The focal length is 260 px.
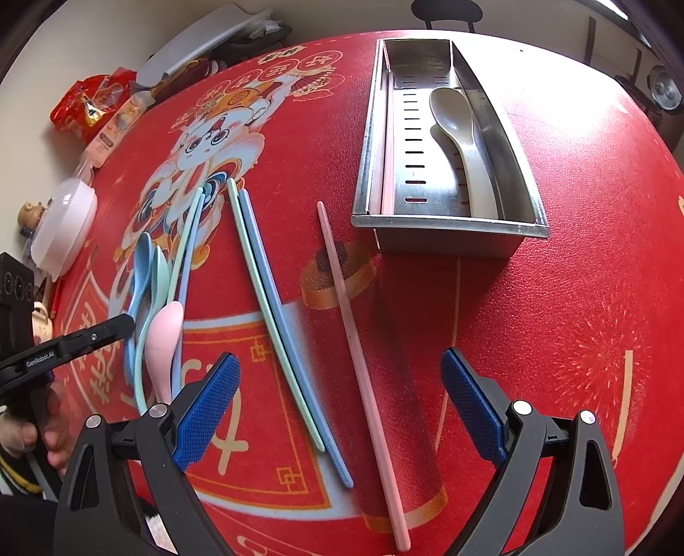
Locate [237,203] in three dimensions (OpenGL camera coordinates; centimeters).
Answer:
(-8.2, 6.7, -19.8)

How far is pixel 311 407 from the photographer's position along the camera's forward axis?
130 mm

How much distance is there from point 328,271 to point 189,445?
0.12 metres

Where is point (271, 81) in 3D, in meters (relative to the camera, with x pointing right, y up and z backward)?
(-0.100, 0.309, -0.303)

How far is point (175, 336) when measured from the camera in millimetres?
159

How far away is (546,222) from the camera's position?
0.306 ft

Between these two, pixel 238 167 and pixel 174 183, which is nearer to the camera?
pixel 238 167

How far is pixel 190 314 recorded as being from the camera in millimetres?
180

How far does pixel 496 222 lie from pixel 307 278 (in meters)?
0.11

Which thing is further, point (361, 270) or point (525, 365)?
point (361, 270)

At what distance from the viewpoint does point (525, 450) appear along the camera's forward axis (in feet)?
0.15

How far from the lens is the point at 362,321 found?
0.475 ft

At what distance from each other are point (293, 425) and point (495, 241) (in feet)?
0.48

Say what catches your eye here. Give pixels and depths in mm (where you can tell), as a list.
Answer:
- white lidded bowl [64, 223]
- pink chopstick [387, 171]: 167 mm
- grey spoon [458, 124]: 161 mm
- steel tray [449, 225]: 107 mm

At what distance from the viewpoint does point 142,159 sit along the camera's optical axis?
34.4 centimetres

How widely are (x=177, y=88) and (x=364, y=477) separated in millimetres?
1013

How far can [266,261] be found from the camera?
0.17m

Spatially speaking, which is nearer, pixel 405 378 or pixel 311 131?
pixel 405 378
